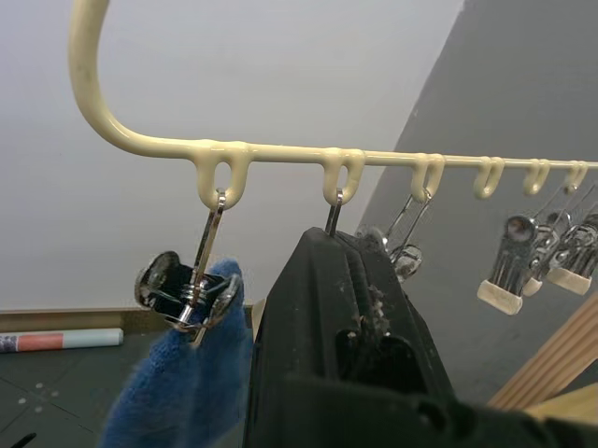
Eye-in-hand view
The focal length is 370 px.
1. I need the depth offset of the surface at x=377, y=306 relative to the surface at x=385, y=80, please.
-0.75 metres
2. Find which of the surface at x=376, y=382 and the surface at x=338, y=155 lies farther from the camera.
The surface at x=338, y=155
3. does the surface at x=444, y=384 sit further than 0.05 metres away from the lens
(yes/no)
Yes
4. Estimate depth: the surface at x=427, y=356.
0.06 metres
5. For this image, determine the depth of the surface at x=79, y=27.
0.08 metres
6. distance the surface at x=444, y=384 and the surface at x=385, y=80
0.85 metres
